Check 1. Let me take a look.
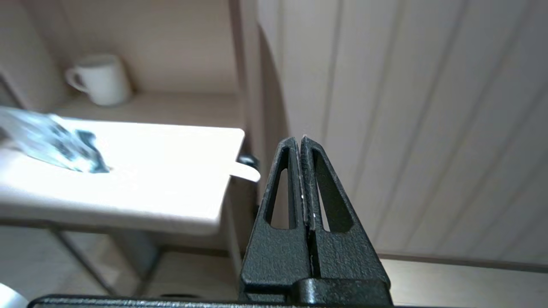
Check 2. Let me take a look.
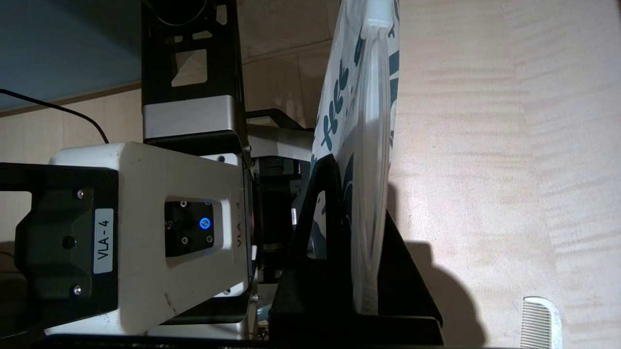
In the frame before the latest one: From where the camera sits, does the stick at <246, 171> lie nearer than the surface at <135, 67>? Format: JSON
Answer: {"answer": true}
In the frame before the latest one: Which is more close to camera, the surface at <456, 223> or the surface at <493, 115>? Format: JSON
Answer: {"answer": "surface at <493, 115>"}
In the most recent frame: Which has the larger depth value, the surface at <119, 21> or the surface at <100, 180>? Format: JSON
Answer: {"answer": "surface at <119, 21>"}
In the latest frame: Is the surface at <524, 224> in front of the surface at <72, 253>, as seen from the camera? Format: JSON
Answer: {"answer": false}
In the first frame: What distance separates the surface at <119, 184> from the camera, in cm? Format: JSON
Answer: {"answer_cm": 47.7}
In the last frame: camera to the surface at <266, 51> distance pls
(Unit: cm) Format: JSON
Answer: {"answer_cm": 115.9}
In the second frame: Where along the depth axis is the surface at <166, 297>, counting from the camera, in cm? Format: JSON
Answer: {"answer_cm": 25.1}
